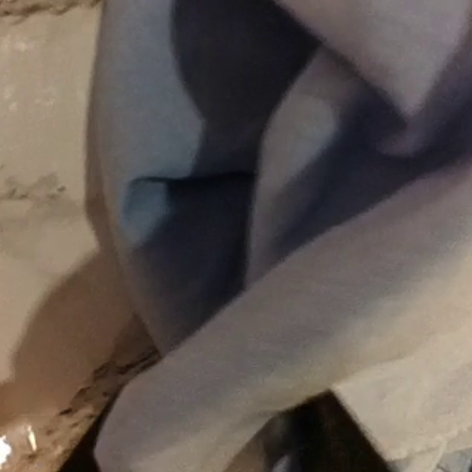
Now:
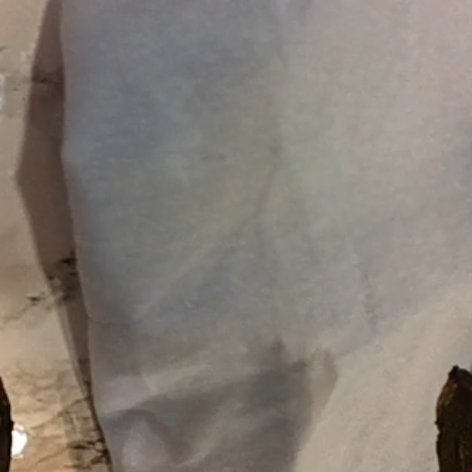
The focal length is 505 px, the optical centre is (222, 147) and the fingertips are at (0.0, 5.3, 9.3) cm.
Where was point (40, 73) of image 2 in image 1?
[18, 187]
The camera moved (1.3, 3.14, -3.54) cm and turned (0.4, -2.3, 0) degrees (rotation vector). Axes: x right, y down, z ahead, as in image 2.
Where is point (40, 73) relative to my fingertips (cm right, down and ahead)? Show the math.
Same point in image 1: (18, 187)
Lens distortion: noticeable, but triangulation still works here
Corrected for the turn = (18, 187) rotated by (-0.4, 2.3, 0) degrees = (41, 190)
Disparity in y = 190 - 73 = 117 px
Pixels from centre = 190 - 147 = 43 px
Depth = (focal length * move down - pixels from centre * move ahead) / disparity = (505 * 3.14 - 43 * (-3.54)) / 117 = (1585.7 - (-152.22)) / 117 = 1737.92 / 117 = 14.9 cm
Right of the camera ≈ -5.6 cm
Down from the camera ≈ -2.3 cm
From the fingertips = (right, down, depth) - fingertips = (-5.6, -2.3, 14.9) - (0.0, 5.3, 9.3) = (-5.6, -7.6, 5.6) cm
Between the fingers? no
